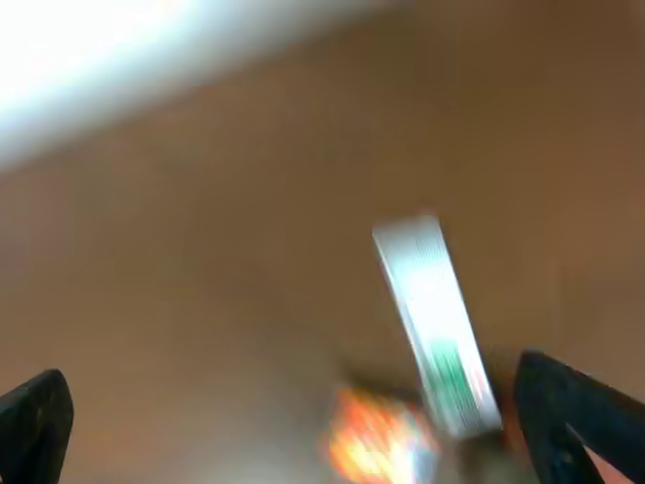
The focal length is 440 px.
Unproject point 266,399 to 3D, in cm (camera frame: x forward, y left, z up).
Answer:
(34.2, 4.5, -12.5)

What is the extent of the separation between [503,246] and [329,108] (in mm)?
170

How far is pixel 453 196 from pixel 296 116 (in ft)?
0.454

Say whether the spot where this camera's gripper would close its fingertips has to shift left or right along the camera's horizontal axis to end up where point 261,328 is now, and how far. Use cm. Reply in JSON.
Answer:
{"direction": "left", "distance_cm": 4.0}

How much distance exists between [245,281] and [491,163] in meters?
0.211

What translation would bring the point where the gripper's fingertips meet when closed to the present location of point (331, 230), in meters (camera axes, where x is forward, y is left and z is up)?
(0.252, -0.015, 0.044)

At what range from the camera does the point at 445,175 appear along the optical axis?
13.56 inches

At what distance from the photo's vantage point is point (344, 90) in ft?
1.148

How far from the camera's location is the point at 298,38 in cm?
35.4

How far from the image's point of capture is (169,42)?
0.358 metres

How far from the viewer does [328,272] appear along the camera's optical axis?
345 mm

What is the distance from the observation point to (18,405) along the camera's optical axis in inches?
2.75

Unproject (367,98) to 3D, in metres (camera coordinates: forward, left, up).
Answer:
(0.349, -0.035, 0.113)

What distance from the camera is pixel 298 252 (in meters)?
0.346

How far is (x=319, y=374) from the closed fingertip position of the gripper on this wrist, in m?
0.256

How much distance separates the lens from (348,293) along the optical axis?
343 mm

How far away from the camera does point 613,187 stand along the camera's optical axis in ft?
1.111

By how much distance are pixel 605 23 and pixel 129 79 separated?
1.240 feet

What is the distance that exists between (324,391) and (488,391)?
0.121m

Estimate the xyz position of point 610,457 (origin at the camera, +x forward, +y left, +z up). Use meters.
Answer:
(0.069, -0.043, -0.032)

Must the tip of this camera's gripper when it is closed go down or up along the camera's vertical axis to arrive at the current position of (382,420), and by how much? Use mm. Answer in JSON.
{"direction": "down", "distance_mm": 100}

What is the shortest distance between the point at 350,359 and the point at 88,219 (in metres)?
0.248
